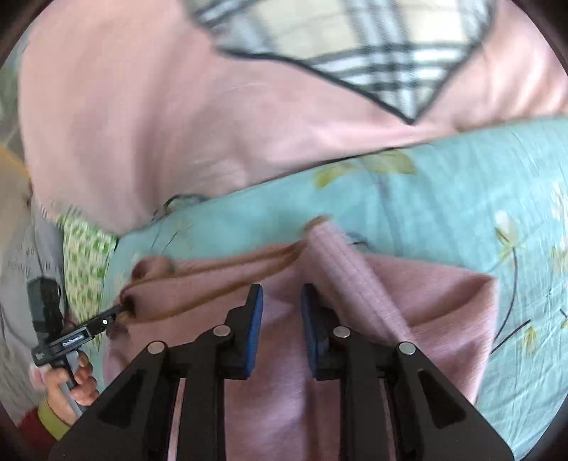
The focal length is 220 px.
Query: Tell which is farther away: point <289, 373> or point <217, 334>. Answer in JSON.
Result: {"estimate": "point <289, 373>"}
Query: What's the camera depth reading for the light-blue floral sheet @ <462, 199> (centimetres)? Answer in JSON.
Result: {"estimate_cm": 8.0}
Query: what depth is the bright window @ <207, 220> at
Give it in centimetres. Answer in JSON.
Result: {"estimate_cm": null}
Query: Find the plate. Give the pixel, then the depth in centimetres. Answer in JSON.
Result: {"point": null, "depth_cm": null}
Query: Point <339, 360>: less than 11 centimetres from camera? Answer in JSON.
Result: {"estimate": true}
